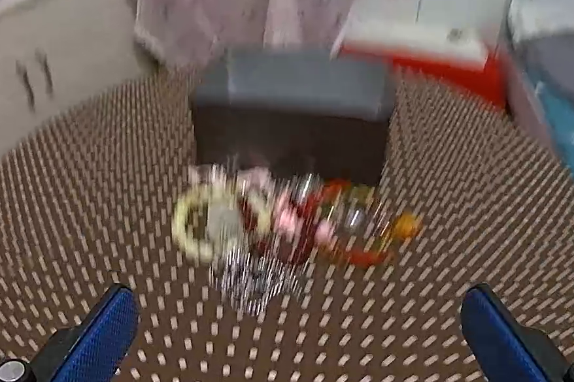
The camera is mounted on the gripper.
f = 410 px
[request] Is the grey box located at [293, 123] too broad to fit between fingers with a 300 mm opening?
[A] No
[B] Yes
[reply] A
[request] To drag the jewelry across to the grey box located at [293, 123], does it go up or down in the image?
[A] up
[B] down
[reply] A
